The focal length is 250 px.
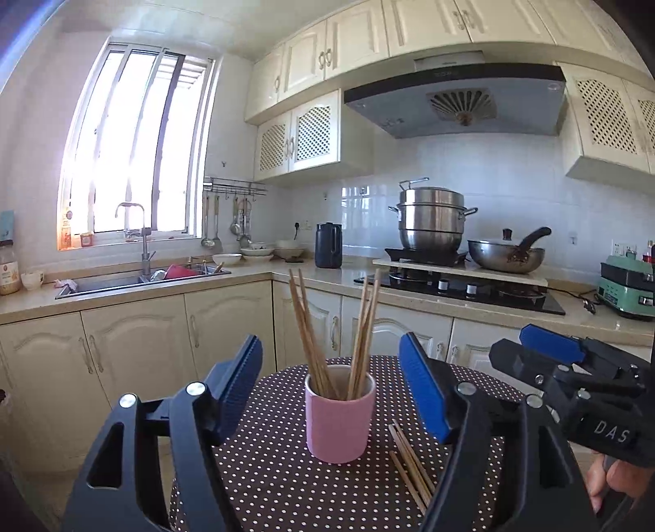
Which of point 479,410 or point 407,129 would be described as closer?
point 479,410

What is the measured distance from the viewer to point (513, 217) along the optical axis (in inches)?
37.60

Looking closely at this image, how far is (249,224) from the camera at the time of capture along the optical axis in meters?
1.691

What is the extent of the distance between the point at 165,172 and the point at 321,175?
1018 millimetres

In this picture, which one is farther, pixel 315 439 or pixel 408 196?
pixel 408 196

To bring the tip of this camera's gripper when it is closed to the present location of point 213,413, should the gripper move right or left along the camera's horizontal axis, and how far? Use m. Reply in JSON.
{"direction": "left", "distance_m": 0.041}

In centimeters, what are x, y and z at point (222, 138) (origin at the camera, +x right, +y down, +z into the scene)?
(-72.9, -92.1, 141.9)

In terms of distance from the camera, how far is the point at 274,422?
1.097 feet

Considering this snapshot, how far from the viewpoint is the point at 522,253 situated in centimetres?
62.7

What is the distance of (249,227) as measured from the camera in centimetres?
169.3

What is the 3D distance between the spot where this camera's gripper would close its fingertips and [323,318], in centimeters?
88.8

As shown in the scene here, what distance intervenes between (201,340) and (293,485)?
2.816ft

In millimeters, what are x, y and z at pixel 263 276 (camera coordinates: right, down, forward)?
(-309, 8, 1143)

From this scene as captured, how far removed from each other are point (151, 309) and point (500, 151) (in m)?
1.682

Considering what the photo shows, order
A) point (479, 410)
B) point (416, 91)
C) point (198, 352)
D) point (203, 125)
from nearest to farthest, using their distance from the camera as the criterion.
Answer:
point (479, 410) < point (416, 91) < point (198, 352) < point (203, 125)

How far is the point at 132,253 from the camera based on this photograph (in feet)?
3.540

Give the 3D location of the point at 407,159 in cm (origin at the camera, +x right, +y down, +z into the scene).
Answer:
(44.0, -65.0, 127.4)

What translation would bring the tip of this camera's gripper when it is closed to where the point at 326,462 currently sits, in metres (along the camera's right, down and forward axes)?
(-0.003, 0.207, 0.128)

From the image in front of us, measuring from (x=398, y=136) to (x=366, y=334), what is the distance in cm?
132.0

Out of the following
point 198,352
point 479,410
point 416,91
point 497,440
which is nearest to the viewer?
point 479,410

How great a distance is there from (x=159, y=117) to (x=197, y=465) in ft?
6.083

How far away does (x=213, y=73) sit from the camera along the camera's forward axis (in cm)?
125.7

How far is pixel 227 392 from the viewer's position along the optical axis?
8.4 cm

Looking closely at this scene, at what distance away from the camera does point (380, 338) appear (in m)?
0.845

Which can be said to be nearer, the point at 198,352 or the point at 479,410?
the point at 479,410

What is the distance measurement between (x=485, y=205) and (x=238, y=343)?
1.355m

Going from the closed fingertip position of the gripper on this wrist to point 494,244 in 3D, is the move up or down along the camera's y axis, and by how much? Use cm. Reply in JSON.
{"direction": "up", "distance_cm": 13.3}
